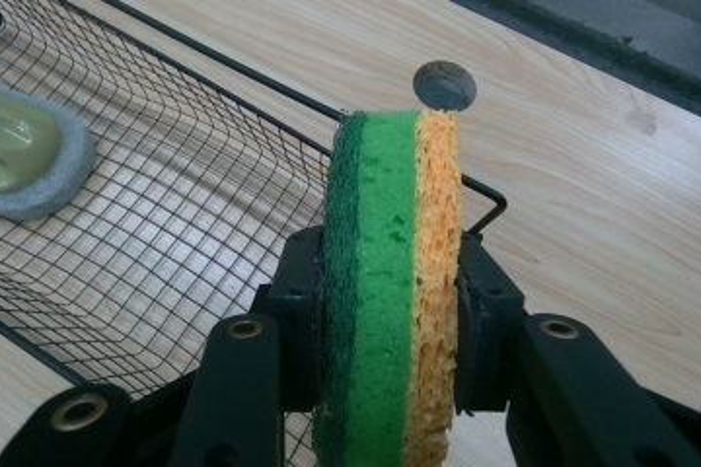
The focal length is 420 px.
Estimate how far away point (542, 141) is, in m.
0.31
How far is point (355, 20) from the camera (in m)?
0.35
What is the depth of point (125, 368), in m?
0.24
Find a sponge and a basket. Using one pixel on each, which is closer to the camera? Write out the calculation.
Sponge: at (392, 197), depth ≈ 8.0 cm
Basket: at (106, 283), depth ≈ 25.5 cm
Compare the depths: 8.0 < 25.5
Closer: sponge
